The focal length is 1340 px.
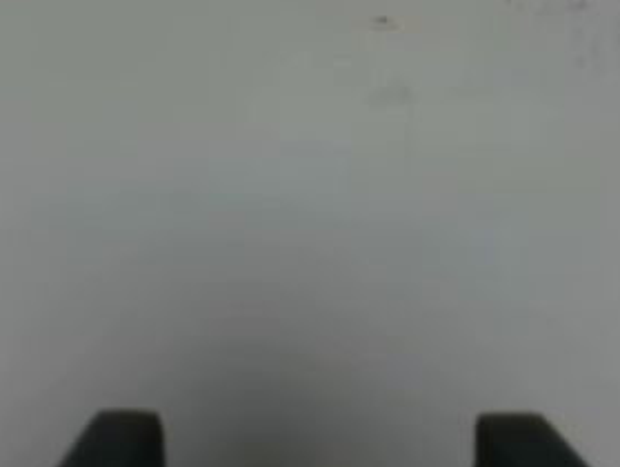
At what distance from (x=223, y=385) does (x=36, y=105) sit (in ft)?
0.343

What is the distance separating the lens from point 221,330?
0.357 meters

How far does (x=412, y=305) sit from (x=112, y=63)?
11.8 centimetres

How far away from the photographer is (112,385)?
1.147 feet

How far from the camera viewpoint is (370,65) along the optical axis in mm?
400

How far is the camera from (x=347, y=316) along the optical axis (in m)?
0.359

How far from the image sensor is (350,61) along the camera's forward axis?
1.317ft

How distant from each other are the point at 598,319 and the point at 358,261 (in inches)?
2.56

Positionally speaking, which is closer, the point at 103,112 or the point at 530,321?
the point at 530,321

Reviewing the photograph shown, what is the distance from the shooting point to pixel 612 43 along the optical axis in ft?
1.327

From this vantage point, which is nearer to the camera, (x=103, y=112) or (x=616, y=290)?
(x=616, y=290)

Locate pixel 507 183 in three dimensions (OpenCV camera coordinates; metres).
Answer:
(0.056, -0.014, 0.380)

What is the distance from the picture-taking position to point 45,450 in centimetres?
34.1

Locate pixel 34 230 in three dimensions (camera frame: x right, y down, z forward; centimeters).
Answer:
(-7.6, -0.1, 37.1)

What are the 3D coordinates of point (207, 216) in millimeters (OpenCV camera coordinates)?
(-28, -5, 374)

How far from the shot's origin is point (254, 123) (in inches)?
15.34

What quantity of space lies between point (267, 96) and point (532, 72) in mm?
79

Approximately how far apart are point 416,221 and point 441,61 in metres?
0.056

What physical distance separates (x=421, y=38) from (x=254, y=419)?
130mm

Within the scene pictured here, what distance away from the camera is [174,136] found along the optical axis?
387 mm

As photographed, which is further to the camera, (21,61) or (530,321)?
(21,61)
